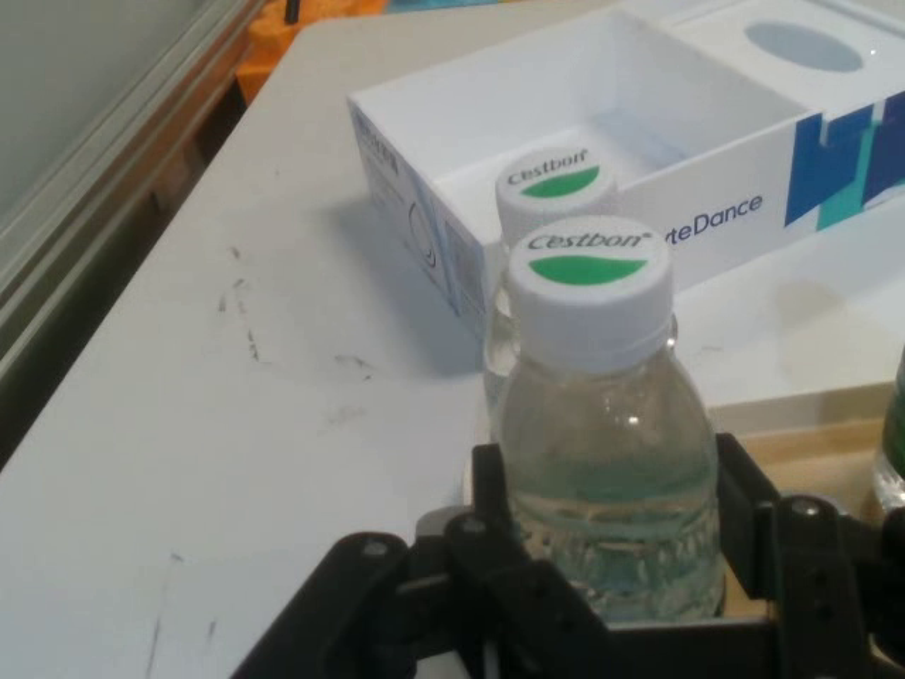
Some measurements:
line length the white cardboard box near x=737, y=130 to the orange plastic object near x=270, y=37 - 25.1 inches
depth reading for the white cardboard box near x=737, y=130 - 19.7 inches
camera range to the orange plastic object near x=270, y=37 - 38.3 inches
